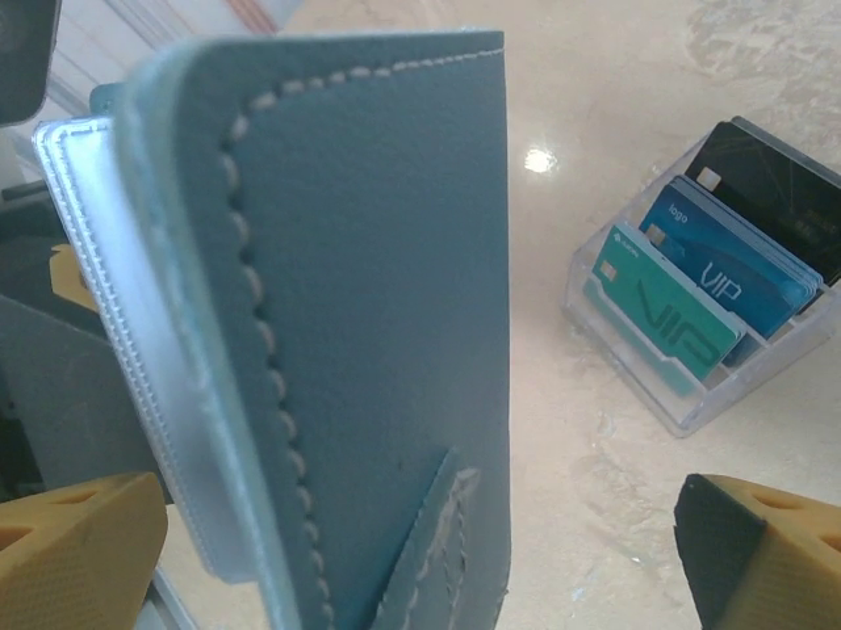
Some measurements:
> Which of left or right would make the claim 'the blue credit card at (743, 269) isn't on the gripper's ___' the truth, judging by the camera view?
left
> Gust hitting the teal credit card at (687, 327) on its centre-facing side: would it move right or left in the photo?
right
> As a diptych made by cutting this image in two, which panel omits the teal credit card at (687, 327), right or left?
left
